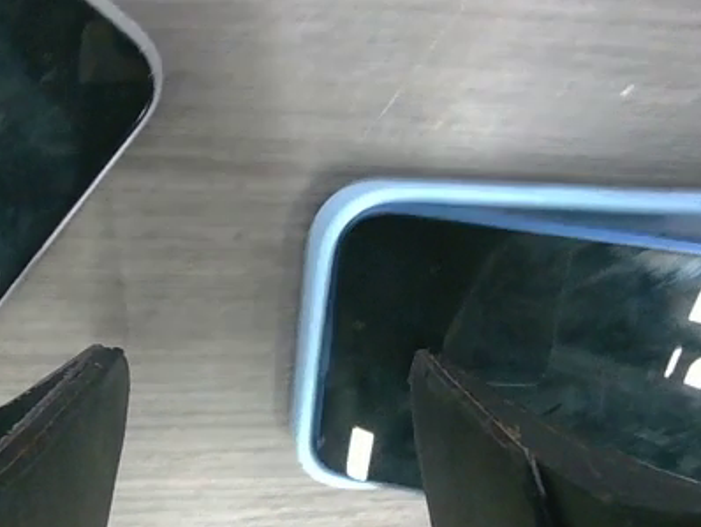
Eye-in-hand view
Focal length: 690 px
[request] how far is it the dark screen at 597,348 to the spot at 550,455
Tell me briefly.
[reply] roughly 8.3 cm
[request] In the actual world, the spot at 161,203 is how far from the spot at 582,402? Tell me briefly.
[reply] roughly 10.9 cm
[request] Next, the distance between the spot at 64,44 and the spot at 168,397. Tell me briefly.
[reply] ~8.2 cm
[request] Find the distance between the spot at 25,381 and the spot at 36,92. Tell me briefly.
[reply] 6.7 cm
